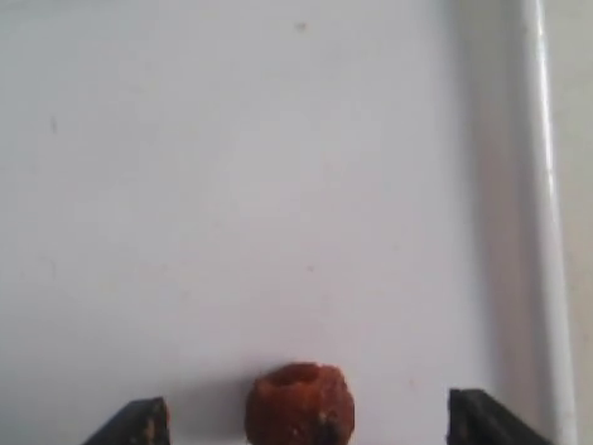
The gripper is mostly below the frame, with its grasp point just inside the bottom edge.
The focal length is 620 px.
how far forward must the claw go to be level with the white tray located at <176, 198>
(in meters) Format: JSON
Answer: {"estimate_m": 0.045}
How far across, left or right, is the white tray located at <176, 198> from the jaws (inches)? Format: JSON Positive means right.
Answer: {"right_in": -1.2}
